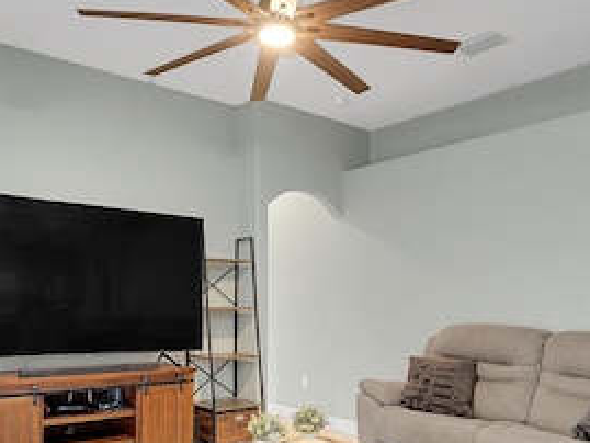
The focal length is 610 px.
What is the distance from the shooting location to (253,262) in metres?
5.06

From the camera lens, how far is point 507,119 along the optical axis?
4992 mm

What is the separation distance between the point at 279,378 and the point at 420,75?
3167 millimetres

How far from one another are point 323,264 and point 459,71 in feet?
7.49

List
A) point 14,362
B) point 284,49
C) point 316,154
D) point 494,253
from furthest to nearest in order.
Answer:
point 316,154 > point 494,253 > point 14,362 > point 284,49

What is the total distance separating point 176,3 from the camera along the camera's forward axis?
3.57 m

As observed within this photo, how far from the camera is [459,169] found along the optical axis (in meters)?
5.00

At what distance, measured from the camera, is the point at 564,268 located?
4.30 metres

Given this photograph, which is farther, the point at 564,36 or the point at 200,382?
the point at 200,382

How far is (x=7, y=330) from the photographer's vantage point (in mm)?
3683

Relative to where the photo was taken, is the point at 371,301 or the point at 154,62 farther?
the point at 371,301

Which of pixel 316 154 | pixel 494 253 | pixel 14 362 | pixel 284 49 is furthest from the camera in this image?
pixel 316 154

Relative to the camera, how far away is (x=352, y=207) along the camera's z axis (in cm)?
583

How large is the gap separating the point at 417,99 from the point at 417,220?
38.9 inches

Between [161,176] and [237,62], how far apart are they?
108 centimetres

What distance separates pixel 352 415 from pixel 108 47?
11.9 feet

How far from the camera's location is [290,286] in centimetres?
637

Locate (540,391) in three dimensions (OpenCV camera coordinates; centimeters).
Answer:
(158, 111, 384)

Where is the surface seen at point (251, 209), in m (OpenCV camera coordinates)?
(-0.38, -0.07, 5.18)

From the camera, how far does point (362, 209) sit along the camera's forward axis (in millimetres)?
5719

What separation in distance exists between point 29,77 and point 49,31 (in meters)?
0.44

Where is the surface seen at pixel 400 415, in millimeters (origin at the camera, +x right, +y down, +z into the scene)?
(690, 1289, 3872)
